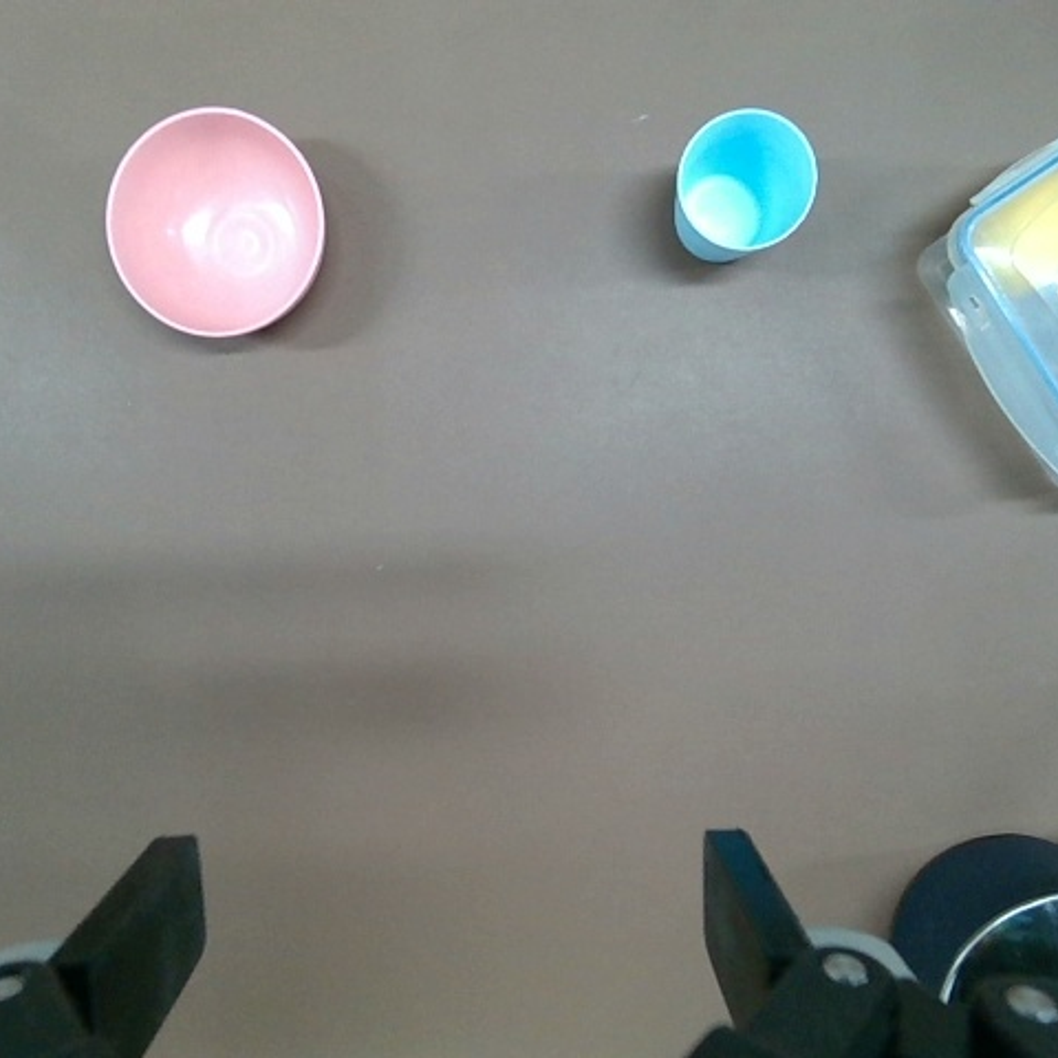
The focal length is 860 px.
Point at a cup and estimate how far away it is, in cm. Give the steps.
Position in the image: (750, 175)
Edge pixels: (746, 109), (746, 254)
Span in the image = 254 - 109 = 145 px
Actual span ≈ 8.8 cm
Depth = focal length · actual span / span in the image = 860 · 8.8 / 145 = 52.2 cm
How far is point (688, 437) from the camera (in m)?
0.57
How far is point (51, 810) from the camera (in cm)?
62.0
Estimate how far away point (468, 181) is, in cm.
55.9
